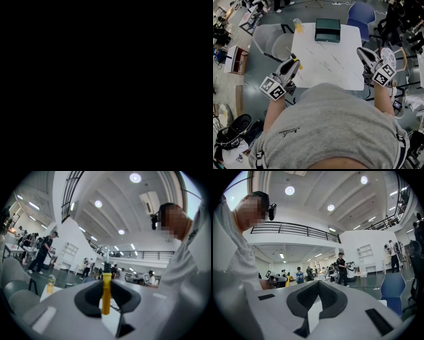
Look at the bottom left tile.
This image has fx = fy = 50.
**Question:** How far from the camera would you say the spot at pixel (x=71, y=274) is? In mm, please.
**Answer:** 2759 millimetres

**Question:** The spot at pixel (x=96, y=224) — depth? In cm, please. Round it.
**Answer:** 598 centimetres

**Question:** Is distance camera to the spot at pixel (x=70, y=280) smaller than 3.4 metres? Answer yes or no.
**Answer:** Yes

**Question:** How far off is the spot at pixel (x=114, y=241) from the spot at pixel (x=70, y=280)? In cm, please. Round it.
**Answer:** 644 centimetres

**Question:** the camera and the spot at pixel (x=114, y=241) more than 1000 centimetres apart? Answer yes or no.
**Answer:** No

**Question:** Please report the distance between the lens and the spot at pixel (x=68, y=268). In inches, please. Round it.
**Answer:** 120 inches

